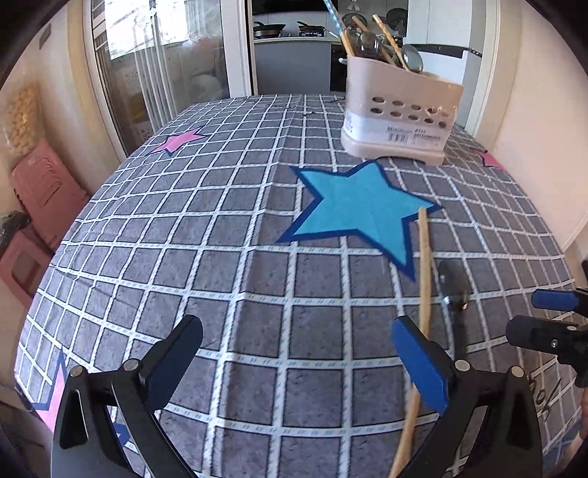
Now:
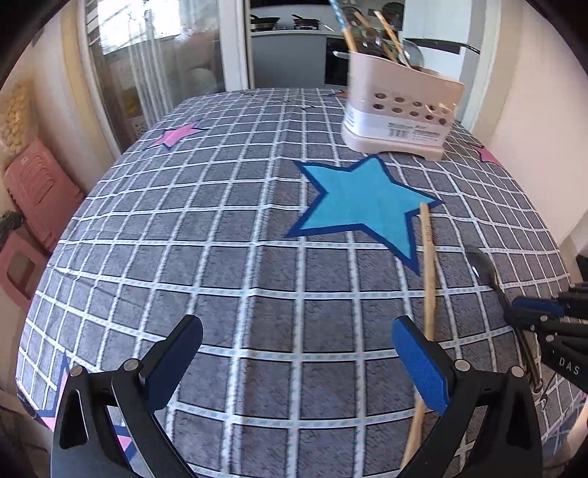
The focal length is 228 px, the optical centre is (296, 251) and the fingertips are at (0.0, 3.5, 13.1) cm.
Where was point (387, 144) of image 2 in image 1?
[386, 149]
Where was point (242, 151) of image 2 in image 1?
[241, 157]
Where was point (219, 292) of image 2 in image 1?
[210, 295]
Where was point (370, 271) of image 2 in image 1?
[363, 278]
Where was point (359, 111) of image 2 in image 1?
[357, 116]
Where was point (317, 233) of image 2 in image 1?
[310, 238]
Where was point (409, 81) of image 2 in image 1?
[406, 84]
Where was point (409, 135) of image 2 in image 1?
[409, 139]
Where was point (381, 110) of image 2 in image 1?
[379, 114]
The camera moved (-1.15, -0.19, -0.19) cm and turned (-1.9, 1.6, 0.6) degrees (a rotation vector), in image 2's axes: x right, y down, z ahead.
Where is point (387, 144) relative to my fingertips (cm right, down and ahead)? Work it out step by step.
Match in image 1: (386, 149)
Lens distortion: too large to triangulate
Depth by eye ≈ 25.5 cm
Right of the camera ≈ 11.8 cm
Down from the camera ≈ -13.9 cm
From the fingertips = (right, down, depth) - fingertips = (11.8, -13.9, 25.5) - (0.0, 3.5, 13.1) = (11.8, -17.4, 12.4) cm
Between the fingers? no
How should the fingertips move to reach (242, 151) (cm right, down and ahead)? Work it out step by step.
Match in image 1: (241, 157)
Lens distortion: small
Without the rotation = (241, 157) rotated by (1.9, -1.6, -0.6) degrees = (232, 148)
Parallax in x = 232 - 242 = -10 px
Pixels from centre = 232 - 296 = -64 px
Depth = (focal length × move right - pixels from centre × move ahead) / parallax = (228 × (-1.15) - (-64) × (-0.19)) / (-10) = (-262.2 - 12.16) / (-10) = -274.36 / (-10) = 27.4 cm
Right of the camera ≈ -7.1 cm
Down from the camera ≈ -13.2 cm
From the fingertips = (right, down, depth) - fingertips = (-7.1, -13.2, 27.4) - (0.0, 3.5, 13.1) = (-7.1, -16.7, 14.3) cm
Between the fingers? no
